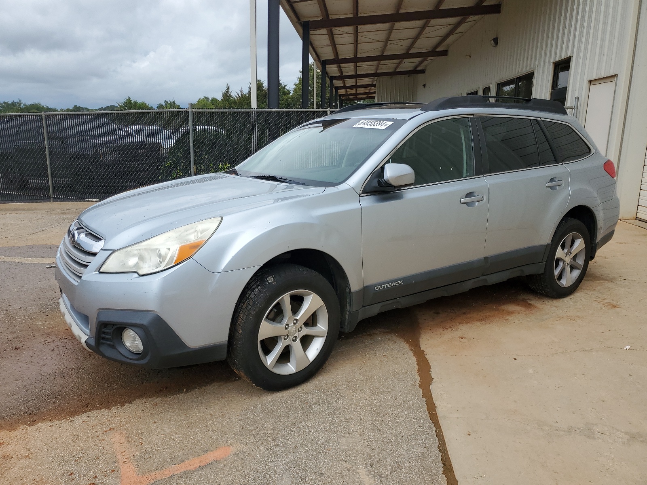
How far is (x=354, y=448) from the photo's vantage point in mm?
2369

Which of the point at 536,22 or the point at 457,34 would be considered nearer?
the point at 536,22

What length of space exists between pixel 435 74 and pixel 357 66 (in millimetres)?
4263

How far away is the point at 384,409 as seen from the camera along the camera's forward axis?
2.70 meters

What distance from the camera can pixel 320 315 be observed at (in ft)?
9.73

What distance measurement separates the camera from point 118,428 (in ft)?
8.43

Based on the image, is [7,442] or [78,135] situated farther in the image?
[78,135]

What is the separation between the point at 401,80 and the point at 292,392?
94.9ft

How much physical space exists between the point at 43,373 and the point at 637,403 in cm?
364

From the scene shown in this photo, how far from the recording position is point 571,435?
2.46 metres

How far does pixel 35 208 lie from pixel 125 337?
9.16 m

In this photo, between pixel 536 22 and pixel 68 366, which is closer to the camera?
pixel 68 366

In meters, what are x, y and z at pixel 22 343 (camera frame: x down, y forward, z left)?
(0.76, 3.61, 2.25)

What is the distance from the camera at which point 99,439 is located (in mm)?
2475

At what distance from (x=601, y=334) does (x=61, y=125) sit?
1084 cm

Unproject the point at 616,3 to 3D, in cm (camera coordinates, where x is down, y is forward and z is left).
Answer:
(-396, 798, -486)

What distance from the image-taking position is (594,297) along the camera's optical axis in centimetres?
448

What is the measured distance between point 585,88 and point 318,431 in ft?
29.7

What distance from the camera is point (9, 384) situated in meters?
3.01

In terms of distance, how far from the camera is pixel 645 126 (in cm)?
784

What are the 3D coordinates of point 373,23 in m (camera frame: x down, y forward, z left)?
(-6.57, 14.41, -1.51)

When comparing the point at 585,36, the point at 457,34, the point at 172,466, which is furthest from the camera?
the point at 457,34

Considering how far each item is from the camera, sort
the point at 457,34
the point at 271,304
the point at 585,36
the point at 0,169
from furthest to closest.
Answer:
the point at 457,34, the point at 0,169, the point at 585,36, the point at 271,304
